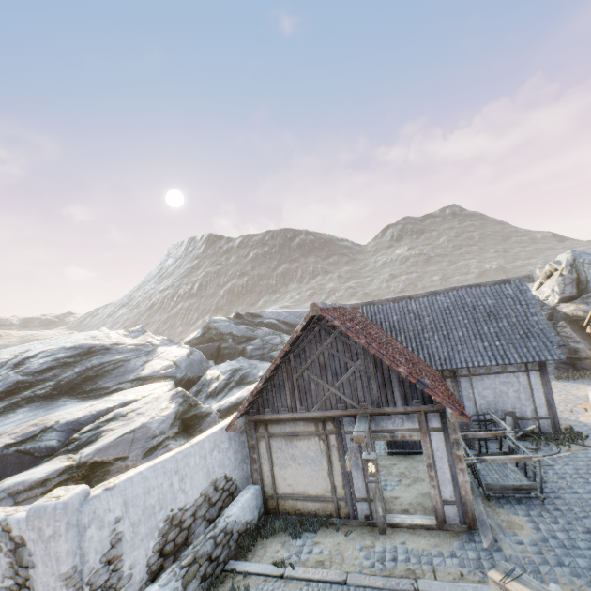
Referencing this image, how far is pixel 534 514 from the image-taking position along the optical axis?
757 centimetres

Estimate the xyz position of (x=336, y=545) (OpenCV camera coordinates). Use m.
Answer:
(1.02, 6.26, 7.50)

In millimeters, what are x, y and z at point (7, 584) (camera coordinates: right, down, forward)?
(-4963, 5008, 5149)

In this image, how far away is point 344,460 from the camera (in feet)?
27.1

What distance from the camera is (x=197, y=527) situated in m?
7.35

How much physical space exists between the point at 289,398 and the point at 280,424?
39.4 inches

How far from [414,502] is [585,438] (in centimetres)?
715

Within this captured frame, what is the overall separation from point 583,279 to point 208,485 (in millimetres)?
23702

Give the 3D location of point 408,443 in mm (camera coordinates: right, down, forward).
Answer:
(4320, 5684, 11515)

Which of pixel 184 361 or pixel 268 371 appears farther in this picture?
pixel 184 361

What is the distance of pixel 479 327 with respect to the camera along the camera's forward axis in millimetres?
12277

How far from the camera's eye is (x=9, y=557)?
16.9ft

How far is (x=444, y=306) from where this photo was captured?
13482 millimetres

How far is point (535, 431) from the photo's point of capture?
11461mm

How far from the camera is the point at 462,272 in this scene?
76.5 meters

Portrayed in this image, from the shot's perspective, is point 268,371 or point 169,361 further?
point 169,361

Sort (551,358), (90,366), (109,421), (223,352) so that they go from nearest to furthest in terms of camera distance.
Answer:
(551,358) → (109,421) → (90,366) → (223,352)

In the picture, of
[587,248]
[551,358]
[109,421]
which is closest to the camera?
[551,358]

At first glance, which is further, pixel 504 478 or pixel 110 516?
pixel 504 478

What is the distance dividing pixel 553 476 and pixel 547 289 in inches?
625

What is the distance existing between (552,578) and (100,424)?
554 inches

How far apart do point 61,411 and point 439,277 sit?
76.6 metres

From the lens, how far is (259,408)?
8799 mm
